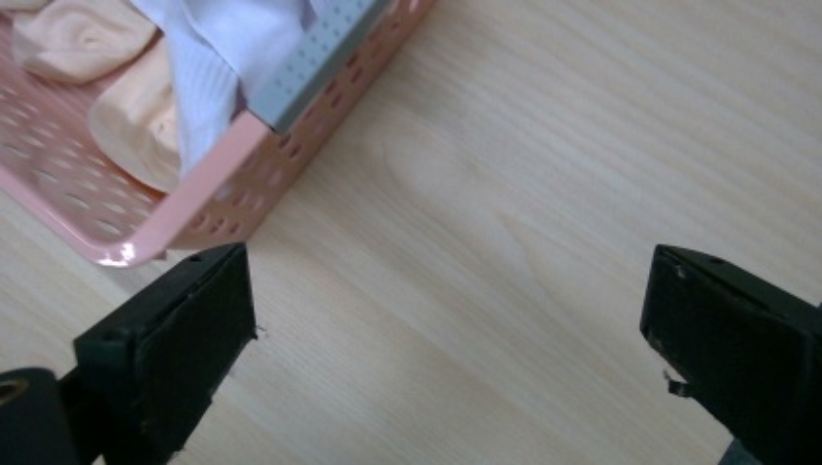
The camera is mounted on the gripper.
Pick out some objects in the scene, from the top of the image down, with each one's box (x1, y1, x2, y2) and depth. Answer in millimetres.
1. pink plastic basket: [0, 0, 434, 267], 158 mm
2. beige sock: [12, 0, 155, 83], 218 mm
3. white sock: [134, 0, 238, 178], 158 mm
4. white sock: [182, 0, 310, 97], 177 mm
5. beige sock: [89, 41, 180, 192], 209 mm

